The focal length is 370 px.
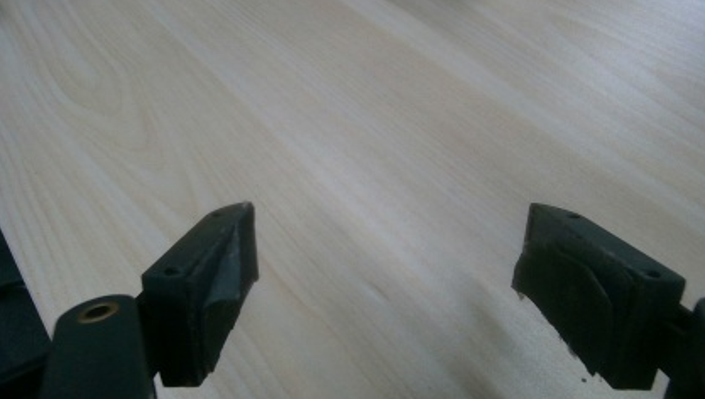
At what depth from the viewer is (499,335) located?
12.2 cm

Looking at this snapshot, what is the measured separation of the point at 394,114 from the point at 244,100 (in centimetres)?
7.1

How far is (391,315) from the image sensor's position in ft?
0.42

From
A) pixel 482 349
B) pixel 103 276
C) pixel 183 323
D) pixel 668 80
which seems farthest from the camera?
pixel 668 80

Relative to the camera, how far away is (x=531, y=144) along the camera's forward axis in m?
0.15

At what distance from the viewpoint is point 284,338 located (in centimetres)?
12.6

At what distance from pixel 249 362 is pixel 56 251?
0.09m

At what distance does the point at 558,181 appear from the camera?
5.68 inches

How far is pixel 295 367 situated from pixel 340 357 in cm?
1.6

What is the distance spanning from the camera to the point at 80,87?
7.32 inches

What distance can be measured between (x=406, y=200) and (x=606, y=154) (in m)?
0.08

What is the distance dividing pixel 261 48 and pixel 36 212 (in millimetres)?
125

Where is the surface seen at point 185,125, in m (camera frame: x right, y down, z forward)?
(-0.077, -0.034, 0.169)

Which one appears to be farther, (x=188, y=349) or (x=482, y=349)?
(x=482, y=349)

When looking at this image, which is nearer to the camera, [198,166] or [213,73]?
[198,166]

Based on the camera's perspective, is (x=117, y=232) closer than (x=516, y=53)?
Yes

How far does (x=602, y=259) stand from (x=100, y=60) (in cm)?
23.6

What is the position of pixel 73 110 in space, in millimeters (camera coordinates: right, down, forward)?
(-137, -44, 179)

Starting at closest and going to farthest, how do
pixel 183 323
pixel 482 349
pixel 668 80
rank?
1. pixel 183 323
2. pixel 482 349
3. pixel 668 80

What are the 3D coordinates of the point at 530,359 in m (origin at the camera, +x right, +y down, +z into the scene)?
(0.057, 0.052, 0.118)

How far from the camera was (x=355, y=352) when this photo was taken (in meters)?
0.12

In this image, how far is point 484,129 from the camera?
157 mm

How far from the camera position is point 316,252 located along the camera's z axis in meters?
0.14
